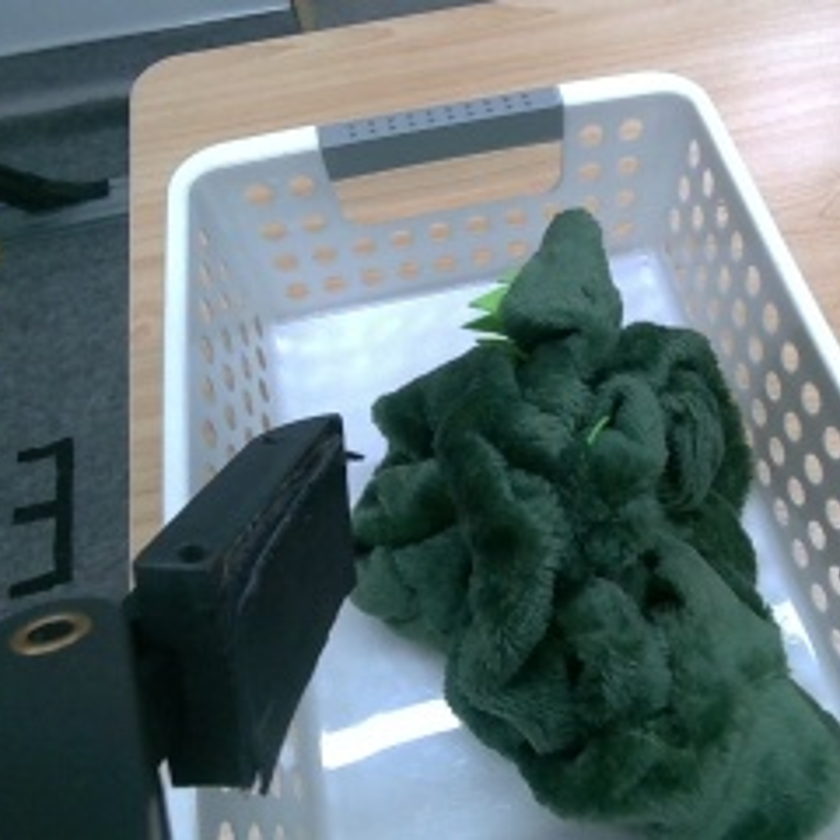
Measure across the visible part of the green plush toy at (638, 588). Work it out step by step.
Actual size ≈ 14.2 cm
Endpoints: (435, 372), (838, 801)
Apparent size = √((838 - 435)² + (801 - 372)²) = 589 px
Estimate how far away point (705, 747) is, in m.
0.159
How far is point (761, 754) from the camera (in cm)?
17.2
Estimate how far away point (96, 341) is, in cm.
103.4
